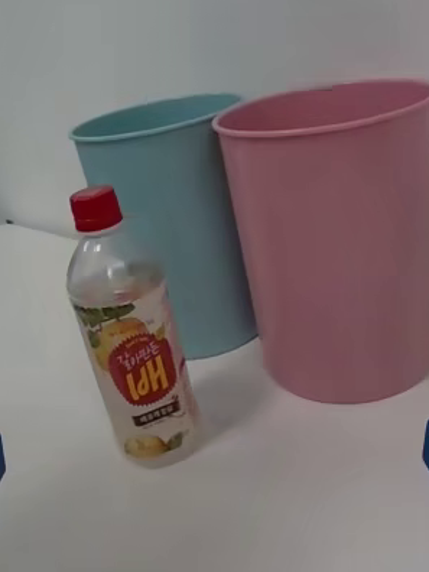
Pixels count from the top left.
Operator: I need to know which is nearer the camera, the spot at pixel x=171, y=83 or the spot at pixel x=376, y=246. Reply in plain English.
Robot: The spot at pixel x=376, y=246 sits closer.
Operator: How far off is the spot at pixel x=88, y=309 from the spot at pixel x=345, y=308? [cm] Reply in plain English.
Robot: Somewhere around 18.1 centimeters.
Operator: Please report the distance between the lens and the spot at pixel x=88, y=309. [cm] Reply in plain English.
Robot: About 37.1 centimeters.
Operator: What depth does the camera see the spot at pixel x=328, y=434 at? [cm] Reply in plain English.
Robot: 42.7 centimeters, roughly.
